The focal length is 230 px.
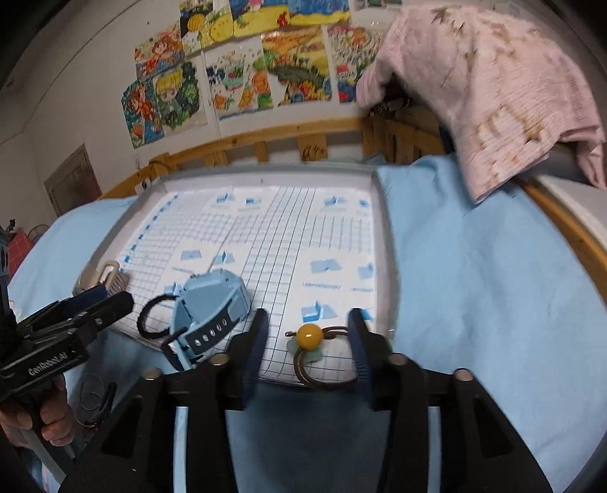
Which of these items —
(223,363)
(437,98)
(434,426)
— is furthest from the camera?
(437,98)

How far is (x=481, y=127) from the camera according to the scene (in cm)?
16.9

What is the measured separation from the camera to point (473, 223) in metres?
0.181

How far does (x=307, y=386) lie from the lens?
0.442 ft

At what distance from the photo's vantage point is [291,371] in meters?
0.148

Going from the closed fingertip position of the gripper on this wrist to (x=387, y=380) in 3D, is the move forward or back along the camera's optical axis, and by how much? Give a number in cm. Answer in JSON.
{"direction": "back", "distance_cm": 5.6}

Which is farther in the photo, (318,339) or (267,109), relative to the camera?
(267,109)

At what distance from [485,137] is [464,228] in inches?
4.30

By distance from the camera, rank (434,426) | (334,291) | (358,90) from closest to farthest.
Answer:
(434,426)
(334,291)
(358,90)

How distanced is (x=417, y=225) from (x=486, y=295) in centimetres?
9.9

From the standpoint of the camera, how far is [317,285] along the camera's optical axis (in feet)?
0.648

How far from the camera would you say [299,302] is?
188mm

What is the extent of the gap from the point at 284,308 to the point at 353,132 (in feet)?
3.051

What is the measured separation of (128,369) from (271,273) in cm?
17.3

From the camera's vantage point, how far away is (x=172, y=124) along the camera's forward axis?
877 millimetres

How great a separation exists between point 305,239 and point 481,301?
172 millimetres

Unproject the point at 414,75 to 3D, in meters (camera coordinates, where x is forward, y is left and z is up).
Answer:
(0.282, -0.192, 0.317)

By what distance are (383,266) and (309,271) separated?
0.214 ft

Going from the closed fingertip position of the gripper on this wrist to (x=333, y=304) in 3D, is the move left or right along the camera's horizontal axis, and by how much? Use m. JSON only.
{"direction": "right", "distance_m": 0.021}

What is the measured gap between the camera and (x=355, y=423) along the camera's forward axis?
0.112m

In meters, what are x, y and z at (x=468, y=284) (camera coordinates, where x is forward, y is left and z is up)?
(0.147, -0.126, -0.022)

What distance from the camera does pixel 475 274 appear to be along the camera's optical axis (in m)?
0.149

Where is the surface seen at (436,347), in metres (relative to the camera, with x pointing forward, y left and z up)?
(0.128, -0.087, -0.061)

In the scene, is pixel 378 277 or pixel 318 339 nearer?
pixel 318 339

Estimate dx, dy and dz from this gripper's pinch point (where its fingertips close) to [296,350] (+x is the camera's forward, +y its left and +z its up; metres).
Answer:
(0.024, 0.007, -0.029)

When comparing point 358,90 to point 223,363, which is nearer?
point 223,363

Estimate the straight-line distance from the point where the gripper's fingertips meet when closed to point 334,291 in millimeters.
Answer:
68
